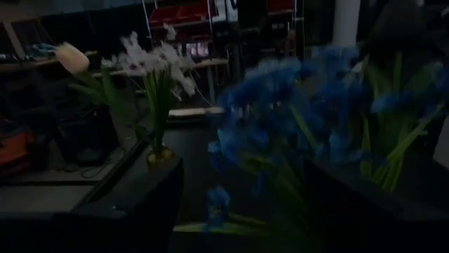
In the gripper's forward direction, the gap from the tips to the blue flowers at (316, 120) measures 0.05 m.
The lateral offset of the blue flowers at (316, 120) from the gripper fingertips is 0.05 m right.
